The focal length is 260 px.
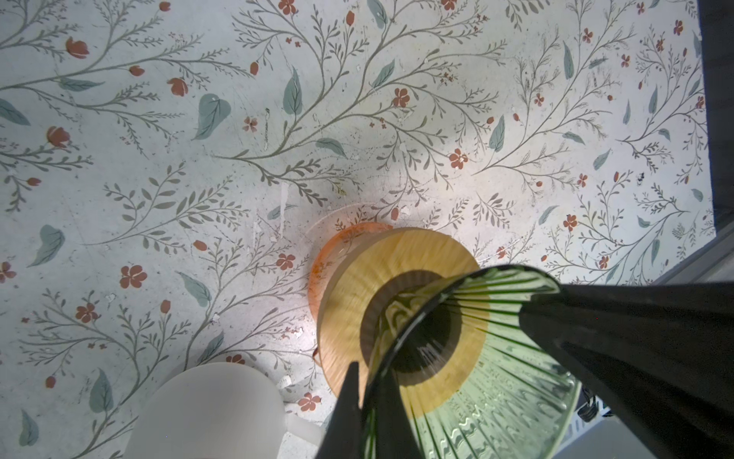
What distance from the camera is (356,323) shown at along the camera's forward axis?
0.428 ft

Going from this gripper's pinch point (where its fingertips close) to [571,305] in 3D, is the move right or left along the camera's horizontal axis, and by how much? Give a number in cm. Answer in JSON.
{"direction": "right", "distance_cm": 7.6}

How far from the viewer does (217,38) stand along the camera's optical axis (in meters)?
0.182

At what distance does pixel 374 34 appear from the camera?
212 millimetres

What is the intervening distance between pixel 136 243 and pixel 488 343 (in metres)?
0.238

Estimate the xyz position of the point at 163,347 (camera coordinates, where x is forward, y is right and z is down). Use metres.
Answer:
(0.195, -0.154, 0.084)

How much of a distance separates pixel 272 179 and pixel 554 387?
0.685ft

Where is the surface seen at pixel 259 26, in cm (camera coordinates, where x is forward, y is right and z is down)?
(18.8, -7.9, -13.9)

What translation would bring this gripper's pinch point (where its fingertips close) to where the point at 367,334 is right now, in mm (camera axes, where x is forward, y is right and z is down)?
(37, 1, -1)

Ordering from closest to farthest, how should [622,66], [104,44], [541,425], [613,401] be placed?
[613,401] → [541,425] → [104,44] → [622,66]

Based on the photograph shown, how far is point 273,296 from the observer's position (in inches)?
8.40

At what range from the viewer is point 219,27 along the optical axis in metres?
0.182

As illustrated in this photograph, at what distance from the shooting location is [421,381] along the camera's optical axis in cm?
14.0

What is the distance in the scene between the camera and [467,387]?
13.8 centimetres

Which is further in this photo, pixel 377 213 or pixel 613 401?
pixel 377 213

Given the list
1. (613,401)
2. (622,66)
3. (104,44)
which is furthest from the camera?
(622,66)

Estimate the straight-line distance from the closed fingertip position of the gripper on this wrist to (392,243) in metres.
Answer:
0.060

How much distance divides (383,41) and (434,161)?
104 mm

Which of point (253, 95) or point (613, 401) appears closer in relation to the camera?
point (613, 401)

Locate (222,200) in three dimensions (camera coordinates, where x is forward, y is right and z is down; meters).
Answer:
(0.195, -0.109, -0.021)

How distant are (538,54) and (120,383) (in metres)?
0.450

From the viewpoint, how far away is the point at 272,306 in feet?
0.703

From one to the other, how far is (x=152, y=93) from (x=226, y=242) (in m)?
0.106

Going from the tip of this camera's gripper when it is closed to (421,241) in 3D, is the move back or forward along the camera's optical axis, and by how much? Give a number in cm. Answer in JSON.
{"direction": "forward", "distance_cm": 4.3}

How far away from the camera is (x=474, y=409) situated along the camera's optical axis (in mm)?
133

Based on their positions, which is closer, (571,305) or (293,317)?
(571,305)

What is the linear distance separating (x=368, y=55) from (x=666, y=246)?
17.82 inches
